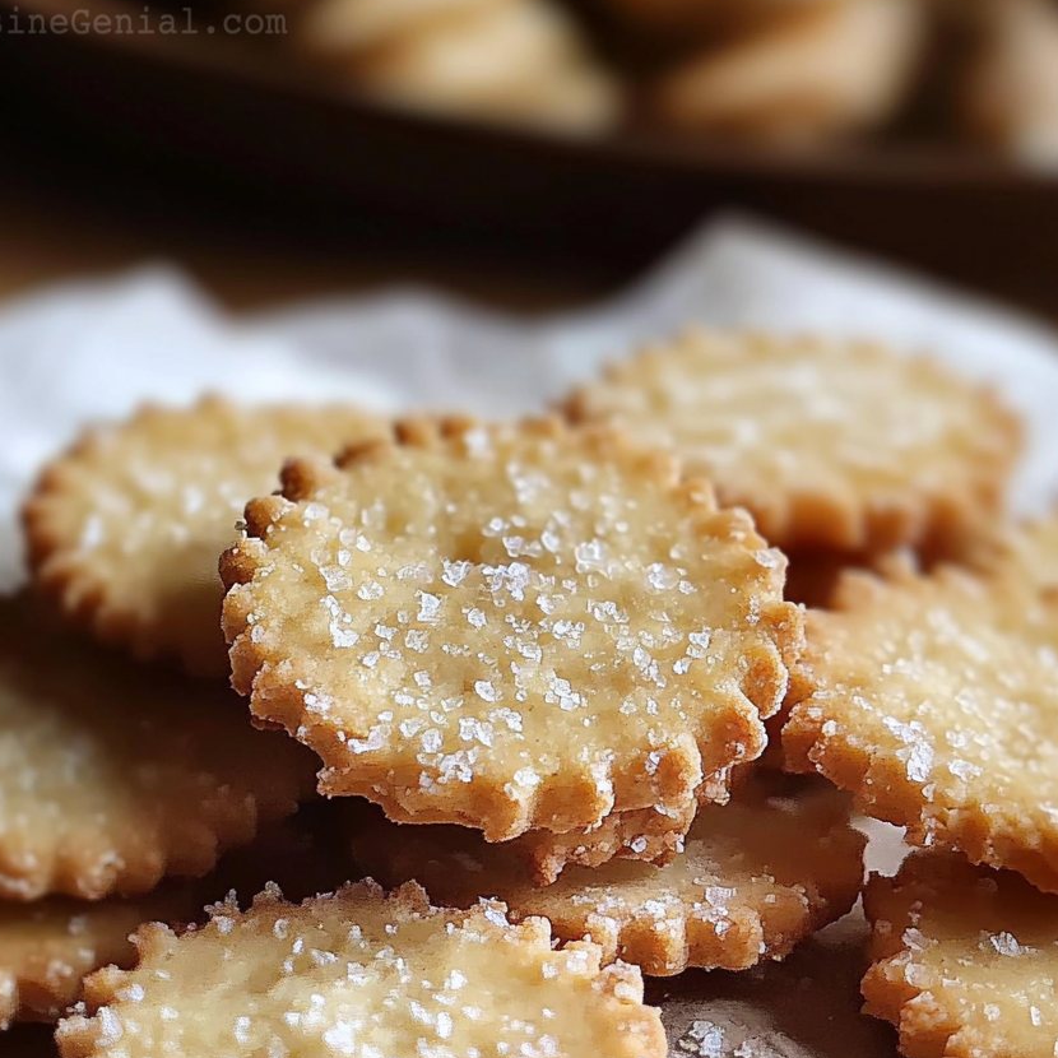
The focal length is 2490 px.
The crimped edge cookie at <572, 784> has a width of 5.8cm.
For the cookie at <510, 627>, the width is 5.9cm.
